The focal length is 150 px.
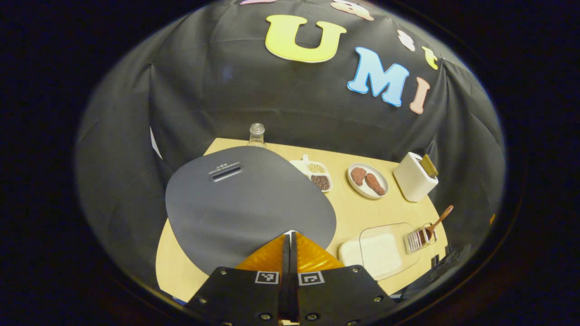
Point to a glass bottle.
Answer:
(257, 135)

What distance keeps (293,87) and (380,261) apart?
0.81m

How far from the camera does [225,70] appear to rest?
43.1 cm

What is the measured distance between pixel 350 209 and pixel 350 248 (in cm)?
17.2

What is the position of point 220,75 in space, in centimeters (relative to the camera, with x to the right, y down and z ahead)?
(-29.9, -45.0, 44.4)

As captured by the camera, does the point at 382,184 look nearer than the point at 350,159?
Yes

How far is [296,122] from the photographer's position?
0.66 meters

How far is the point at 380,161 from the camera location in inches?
31.58

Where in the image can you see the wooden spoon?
[440,219]

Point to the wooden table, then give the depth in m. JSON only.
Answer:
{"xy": [362, 210], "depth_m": 0.470}

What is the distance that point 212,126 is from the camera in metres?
0.62

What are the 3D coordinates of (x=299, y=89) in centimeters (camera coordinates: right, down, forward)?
(3.9, -38.6, 54.0)

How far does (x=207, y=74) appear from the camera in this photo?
424 mm

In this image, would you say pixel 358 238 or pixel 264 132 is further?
pixel 264 132

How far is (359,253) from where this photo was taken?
325 millimetres

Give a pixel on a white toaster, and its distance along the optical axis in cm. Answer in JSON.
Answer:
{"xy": [414, 176], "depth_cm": 50.0}

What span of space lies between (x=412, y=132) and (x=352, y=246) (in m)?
0.95

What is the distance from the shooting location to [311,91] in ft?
1.80

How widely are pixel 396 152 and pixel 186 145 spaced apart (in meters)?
1.37

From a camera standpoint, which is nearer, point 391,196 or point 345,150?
point 391,196

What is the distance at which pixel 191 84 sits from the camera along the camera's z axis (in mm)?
427

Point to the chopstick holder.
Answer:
(419, 237)

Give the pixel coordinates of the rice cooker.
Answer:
(247, 206)
